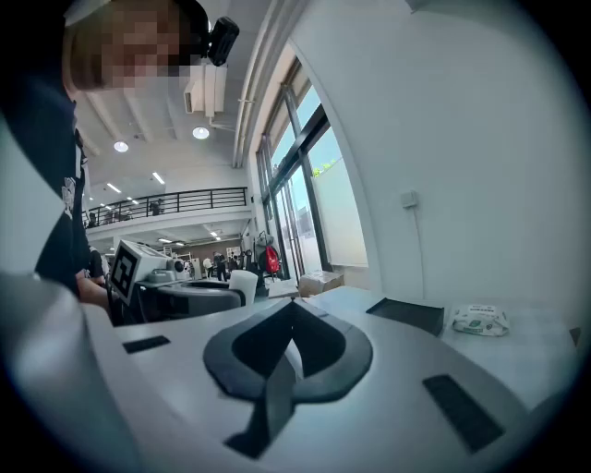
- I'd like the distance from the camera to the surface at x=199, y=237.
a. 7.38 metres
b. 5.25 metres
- b.
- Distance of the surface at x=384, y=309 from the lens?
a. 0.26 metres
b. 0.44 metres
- b.
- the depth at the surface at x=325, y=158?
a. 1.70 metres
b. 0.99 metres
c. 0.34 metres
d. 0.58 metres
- a.
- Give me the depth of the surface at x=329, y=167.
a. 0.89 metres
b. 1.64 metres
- b.
